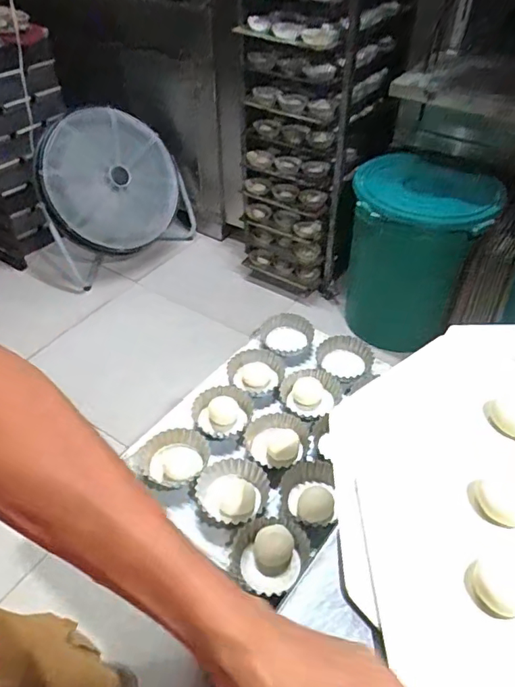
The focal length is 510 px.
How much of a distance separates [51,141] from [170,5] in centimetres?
83.9

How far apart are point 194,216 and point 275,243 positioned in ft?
1.769

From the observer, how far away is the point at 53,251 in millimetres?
2031

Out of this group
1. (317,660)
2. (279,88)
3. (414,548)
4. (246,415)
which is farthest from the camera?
(279,88)

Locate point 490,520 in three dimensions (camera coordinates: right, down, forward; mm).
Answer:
(204, 155, 446)

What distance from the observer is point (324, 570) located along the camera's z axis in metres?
0.424

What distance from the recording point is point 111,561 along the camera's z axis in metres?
0.272

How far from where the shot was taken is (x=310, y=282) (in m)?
1.992

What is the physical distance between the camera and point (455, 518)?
1.484ft

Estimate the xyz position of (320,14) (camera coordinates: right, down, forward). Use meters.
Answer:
(0.199, -1.048, 1.622)

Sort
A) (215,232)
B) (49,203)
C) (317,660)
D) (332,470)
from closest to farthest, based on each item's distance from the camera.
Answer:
(317,660) < (332,470) < (49,203) < (215,232)

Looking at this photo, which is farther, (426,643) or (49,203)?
(49,203)

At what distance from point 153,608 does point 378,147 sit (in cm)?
204.1

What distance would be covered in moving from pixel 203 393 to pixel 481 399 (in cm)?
43.5

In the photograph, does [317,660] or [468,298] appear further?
[468,298]

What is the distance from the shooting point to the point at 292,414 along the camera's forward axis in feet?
2.640

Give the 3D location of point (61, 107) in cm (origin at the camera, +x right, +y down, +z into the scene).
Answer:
(-78.7, -94.5, 204.1)

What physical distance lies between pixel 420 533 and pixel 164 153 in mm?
1953

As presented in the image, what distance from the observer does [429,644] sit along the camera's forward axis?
1.258 ft

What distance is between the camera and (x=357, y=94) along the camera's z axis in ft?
6.043

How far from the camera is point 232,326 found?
192.6 centimetres

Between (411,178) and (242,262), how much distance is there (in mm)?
733

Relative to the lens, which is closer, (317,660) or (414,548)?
(317,660)
